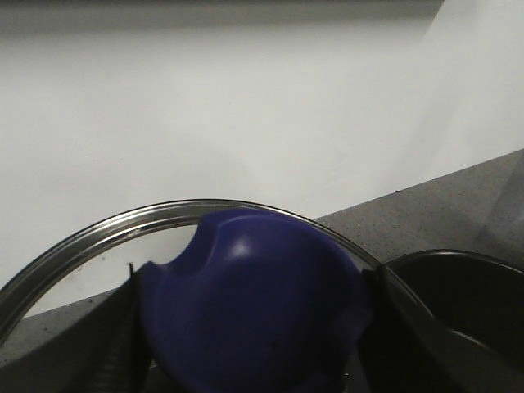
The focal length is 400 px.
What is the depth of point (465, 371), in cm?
6.8
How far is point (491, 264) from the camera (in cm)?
30.9
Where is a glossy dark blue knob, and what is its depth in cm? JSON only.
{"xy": [260, 309], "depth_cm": 10.7}
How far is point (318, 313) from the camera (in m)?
0.106
